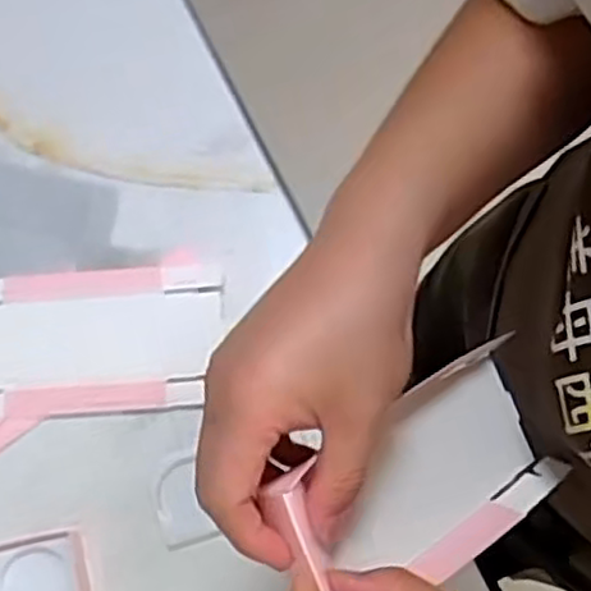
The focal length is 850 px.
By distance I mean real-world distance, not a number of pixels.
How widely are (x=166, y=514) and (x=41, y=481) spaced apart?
0.365 ft

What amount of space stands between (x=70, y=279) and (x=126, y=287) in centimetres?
5.0

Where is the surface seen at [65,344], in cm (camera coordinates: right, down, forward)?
(-19.9, 4.6, 75.8)

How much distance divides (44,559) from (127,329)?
207 millimetres

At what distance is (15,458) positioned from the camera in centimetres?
73.5

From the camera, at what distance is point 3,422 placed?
0.74m

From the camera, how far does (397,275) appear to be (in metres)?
0.38

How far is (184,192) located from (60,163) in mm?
120

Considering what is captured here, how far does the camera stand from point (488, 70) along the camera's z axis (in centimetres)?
40.8

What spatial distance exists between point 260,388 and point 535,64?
0.20 meters

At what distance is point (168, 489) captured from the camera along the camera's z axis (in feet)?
2.35

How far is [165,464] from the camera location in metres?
0.72

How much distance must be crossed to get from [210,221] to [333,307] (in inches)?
17.08

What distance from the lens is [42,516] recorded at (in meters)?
0.72

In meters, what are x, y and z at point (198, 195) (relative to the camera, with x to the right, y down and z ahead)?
(-0.085, -0.086, 0.789)

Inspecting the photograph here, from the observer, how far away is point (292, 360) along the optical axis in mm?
350

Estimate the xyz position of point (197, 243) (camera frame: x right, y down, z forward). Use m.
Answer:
(-0.085, -0.043, 0.773)

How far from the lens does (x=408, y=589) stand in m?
0.35
